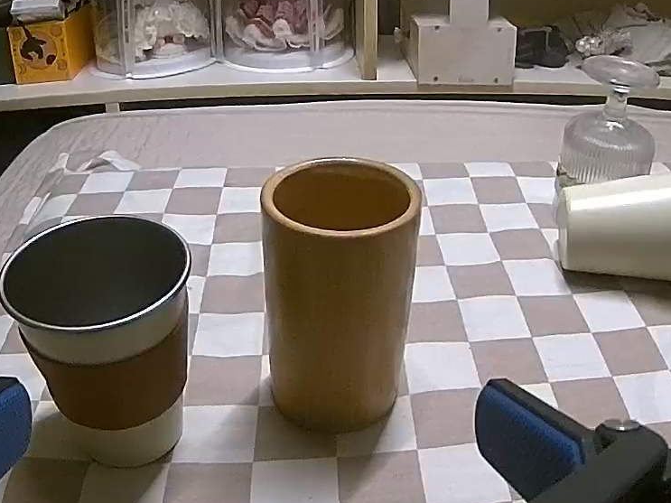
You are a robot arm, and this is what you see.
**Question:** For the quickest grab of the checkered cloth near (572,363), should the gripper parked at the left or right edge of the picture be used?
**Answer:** right

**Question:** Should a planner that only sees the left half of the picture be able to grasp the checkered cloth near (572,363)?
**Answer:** no

